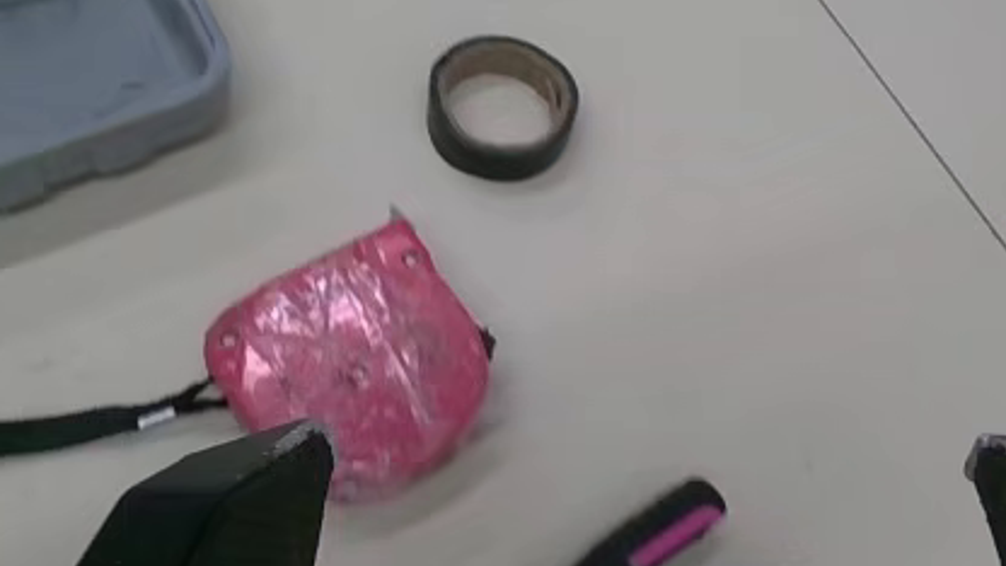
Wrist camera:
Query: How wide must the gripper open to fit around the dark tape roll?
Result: 4.0 cm
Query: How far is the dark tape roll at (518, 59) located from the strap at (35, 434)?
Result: 15.7 cm
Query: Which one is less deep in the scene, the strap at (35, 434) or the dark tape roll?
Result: the strap
